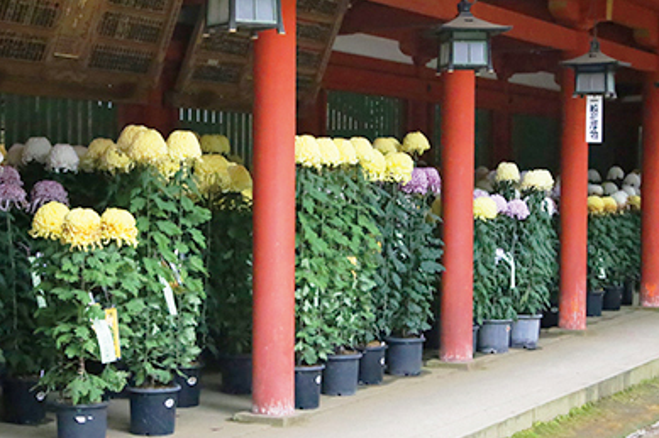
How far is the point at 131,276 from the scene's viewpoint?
259 inches

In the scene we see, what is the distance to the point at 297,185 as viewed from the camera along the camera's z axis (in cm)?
797

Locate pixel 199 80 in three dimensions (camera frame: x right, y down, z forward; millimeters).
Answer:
(-1057, -1126, 10216)

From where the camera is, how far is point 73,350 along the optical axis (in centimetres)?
636

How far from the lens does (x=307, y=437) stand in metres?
7.12

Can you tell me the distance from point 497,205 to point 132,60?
3.26m

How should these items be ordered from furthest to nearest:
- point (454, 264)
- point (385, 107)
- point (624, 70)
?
point (624, 70)
point (385, 107)
point (454, 264)

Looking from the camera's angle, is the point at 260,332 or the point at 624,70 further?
the point at 624,70

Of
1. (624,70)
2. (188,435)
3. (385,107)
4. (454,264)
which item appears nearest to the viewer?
(188,435)

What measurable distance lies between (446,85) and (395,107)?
4.52m

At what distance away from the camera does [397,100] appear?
14.2m

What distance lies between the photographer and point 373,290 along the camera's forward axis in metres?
8.90

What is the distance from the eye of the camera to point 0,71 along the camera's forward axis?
8.30 metres

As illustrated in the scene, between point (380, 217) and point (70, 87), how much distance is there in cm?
240

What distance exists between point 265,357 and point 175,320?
69cm

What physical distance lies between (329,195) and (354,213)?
27cm

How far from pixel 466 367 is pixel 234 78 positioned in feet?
10.1

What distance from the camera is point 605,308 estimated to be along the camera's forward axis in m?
14.4

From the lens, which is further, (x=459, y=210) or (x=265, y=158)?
(x=459, y=210)

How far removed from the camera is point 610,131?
20836 millimetres

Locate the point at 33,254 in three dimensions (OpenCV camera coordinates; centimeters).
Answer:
(-173, 21, 731)

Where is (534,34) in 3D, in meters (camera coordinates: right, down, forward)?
(1.73, -1.56, 10.82)

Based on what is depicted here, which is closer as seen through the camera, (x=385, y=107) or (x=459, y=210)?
(x=459, y=210)
